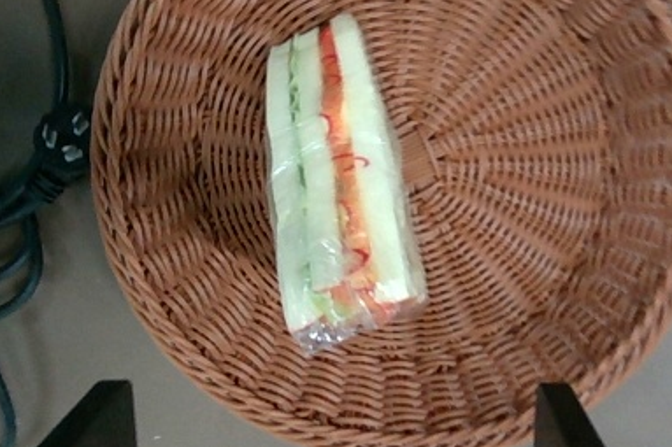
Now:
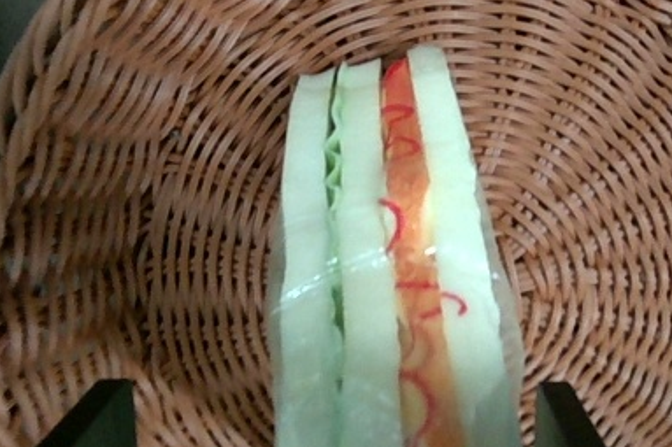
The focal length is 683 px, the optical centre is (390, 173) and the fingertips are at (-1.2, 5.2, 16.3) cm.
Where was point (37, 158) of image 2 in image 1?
[128, 126]
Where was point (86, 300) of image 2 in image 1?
[173, 206]
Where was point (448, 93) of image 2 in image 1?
[357, 43]
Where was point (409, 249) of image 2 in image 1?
[337, 138]
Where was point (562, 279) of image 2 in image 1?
[460, 145]
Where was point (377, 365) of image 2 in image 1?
[321, 197]
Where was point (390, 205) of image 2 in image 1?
[324, 115]
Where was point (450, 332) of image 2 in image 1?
[358, 175]
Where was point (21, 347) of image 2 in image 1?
[142, 237]
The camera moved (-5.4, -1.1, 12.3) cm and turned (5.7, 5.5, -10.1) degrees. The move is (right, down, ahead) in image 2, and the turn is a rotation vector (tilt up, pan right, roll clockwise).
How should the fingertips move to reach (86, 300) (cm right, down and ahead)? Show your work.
In image 1: (173, 206)
Lens distortion: small
With the camera's turn undone = (173, 206) rotated by (-5.7, -5.5, 10.1) degrees = (88, 230)
Shift in y = 230 − 300 = -70 px
Pixels from centre = 230 − 173 = 57 px
Depth = (focal length × move down − pixels from centre × move ahead) ÷ shift = (683 × (-1.1) − 57 × 12.3) ÷ (-70) = (-751.3 − 701.1) ÷ (-70) = -1452.4 ÷ (-70) = 20.7 cm
Right of the camera = (x − centre x) × depth ÷ focal length = (86 − 390) × 20.7 ÷ 683 = -9.2 cm
Down from the camera = (y − centre y) × depth ÷ focal length = (300 − 173) × 20.7 ÷ 683 = 3.8 cm
Offset = (right, down, depth) − fingertips = (-9.2, 3.8, 20.7) − (-1.2, 5.2, 16.3) = (-8.0, -1.4, 4.4) cm
Would the fingertips close on that exact spot? no
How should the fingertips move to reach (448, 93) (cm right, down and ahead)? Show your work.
In image 1: (357, 43)
Lens distortion: small
With the camera's turn undone = (357, 43) rotated by (-5.7, -5.5, 10.1) degrees = (309, 102)
Shift in x = 309 − 448 = -139 px
Pixels from centre = 309 − 390 = -81 px
Depth = (focal length × move right − pixels from centre × move ahead) ÷ shift = (683 × (-5.4) − (-81) × 12.3) ÷ (-139) = (-3688.2 − (-996.3)) ÷ (-139) = -2691.9 ÷ (-139) = 19.4 cm
Right of the camera = (x − centre x) × depth ÷ focal length = (448 − 390) × 19.4 ÷ 683 = 1.6 cm
Down from the camera = (y − centre y) × depth ÷ focal length = (93 − 173) × 19.4 ÷ 683 = -2.3 cm
Offset = (right, down, depth) − fingertips = (1.6, -2.3, 19.4) − (-1.2, 5.2, 16.3) = (2.8, -7.5, 3.1) cm
Would the fingertips close on that exact spot? no
